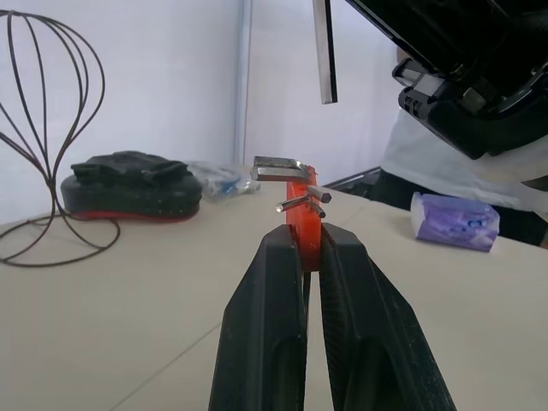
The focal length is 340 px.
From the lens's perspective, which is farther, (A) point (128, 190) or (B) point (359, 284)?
(A) point (128, 190)

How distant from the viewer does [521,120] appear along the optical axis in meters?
0.114

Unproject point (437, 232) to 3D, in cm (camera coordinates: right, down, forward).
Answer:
(27.6, 4.6, 57.2)

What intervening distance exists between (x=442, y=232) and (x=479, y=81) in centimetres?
51.2

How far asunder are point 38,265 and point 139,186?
173 millimetres

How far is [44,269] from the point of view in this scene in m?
0.401

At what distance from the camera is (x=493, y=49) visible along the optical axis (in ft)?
0.361

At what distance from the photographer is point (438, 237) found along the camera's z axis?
0.572 metres

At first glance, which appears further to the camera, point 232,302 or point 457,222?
point 457,222

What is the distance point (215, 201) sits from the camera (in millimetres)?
645

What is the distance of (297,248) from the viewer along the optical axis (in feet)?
0.264

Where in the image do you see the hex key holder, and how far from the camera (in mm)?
(301, 224), 88 mm

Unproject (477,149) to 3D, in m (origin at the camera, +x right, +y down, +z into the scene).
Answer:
(0.076, -0.021, 0.125)

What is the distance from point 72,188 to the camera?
510 millimetres

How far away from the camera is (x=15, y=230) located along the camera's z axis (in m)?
0.478

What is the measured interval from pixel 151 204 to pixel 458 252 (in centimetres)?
51.1

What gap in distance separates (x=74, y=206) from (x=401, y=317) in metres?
0.562

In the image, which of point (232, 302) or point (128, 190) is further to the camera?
point (128, 190)
